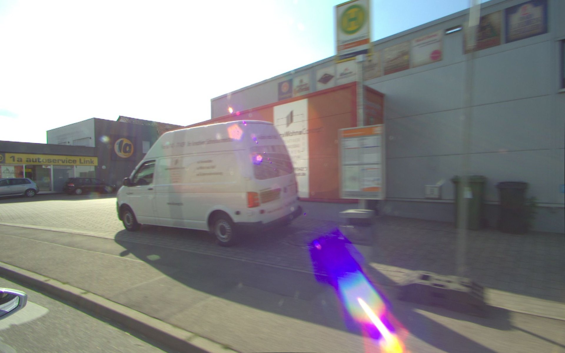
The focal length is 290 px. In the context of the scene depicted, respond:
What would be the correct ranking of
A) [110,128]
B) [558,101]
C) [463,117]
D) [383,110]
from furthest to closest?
[110,128]
[383,110]
[463,117]
[558,101]

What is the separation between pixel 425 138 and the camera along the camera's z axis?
7.05m

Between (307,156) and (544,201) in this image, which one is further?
(307,156)

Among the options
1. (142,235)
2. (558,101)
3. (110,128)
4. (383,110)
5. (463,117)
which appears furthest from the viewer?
(110,128)

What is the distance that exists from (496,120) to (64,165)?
31318 mm

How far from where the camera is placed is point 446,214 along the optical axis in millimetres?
6698

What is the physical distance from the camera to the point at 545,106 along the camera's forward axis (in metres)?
5.59

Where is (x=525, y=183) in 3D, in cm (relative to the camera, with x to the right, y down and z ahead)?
(446, 3, 531)

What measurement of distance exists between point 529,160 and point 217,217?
6.30 metres

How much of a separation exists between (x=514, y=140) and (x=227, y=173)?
5853 millimetres

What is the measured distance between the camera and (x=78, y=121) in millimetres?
30120

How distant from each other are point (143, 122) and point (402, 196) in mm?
39057

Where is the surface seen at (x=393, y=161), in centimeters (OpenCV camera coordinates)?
(292, -51, 759)

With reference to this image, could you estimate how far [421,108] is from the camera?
7110mm

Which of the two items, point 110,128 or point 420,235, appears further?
point 110,128

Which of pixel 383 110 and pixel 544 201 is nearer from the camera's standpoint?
pixel 544 201

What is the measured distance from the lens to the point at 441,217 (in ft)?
22.2

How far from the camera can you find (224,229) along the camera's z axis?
575 centimetres

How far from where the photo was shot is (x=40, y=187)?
23.1m

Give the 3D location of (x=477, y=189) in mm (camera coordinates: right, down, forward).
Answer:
(3822, 153, 5666)

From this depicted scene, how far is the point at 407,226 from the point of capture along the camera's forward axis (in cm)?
616

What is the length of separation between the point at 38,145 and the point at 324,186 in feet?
91.3

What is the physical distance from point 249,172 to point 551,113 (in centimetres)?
586
